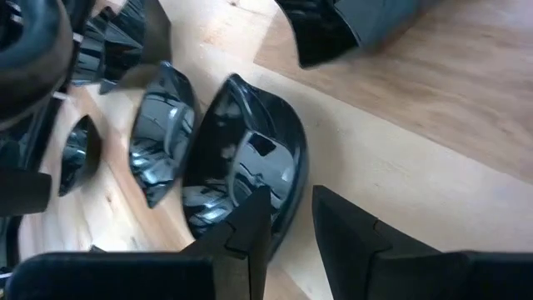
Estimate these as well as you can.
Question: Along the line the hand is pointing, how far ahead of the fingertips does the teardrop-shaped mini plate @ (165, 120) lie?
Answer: around 9.9 centimeters

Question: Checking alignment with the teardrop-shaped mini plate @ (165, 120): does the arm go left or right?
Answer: left

